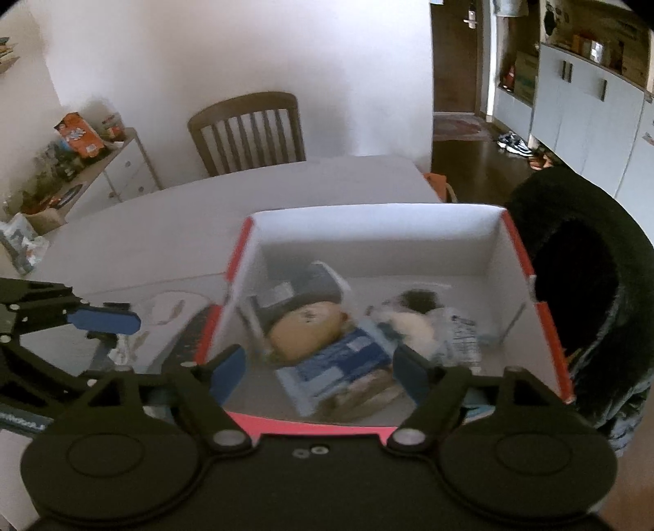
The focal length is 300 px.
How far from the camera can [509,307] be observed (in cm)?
26.3

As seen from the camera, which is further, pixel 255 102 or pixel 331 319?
pixel 255 102

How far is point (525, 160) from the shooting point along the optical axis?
1878 millimetres

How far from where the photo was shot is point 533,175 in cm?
51.9

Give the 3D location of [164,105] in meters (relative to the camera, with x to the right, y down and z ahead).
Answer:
(-0.652, -0.725, 0.994)

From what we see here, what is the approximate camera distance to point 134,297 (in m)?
0.42

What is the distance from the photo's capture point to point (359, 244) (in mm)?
336

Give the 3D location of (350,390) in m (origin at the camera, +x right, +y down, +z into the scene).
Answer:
(0.024, 0.092, 0.241)

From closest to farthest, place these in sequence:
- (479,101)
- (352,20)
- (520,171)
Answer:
(352,20) < (520,171) < (479,101)

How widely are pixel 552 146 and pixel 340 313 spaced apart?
2.36 meters

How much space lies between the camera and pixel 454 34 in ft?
6.08

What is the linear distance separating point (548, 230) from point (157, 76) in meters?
1.38

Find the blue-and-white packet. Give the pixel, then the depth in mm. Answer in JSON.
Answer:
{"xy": [348, 364], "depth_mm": 244}

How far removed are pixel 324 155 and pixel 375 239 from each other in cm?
104.7

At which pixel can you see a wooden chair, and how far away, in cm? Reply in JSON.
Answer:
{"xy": [249, 131], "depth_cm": 112.7}

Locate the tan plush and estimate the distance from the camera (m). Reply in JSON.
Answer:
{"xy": [307, 331], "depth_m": 0.261}

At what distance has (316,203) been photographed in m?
0.50

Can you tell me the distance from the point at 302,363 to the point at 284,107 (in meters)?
1.05

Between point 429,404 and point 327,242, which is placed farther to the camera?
point 327,242

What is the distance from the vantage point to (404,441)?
0.06 metres
